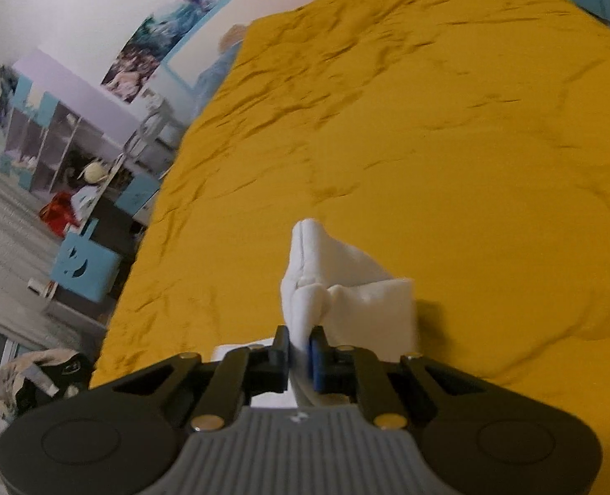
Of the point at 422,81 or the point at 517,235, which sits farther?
the point at 422,81

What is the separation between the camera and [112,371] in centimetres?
70.3

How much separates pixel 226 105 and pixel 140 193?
44.05 inches

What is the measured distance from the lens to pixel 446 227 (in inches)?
13.09

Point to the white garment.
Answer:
(345, 296)

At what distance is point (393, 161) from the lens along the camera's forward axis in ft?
1.460

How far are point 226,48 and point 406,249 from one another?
1.581 m

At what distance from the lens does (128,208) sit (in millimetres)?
1978

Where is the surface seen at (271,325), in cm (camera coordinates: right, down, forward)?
(-4.8, 11.3, 44.3)

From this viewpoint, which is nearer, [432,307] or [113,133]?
[432,307]

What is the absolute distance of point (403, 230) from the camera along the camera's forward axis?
14.66 inches

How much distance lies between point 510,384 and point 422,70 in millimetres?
569

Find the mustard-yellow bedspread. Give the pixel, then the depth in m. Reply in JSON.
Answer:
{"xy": [450, 154], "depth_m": 0.377}

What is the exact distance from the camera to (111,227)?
2.097 meters

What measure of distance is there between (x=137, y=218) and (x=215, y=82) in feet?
4.215

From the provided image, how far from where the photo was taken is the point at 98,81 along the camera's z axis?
156.6cm

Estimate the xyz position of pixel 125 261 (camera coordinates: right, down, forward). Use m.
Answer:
(-1.371, 0.097, 2.100)

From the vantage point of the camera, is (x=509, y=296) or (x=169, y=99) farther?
(x=169, y=99)

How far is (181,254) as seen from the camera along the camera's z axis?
0.788 meters
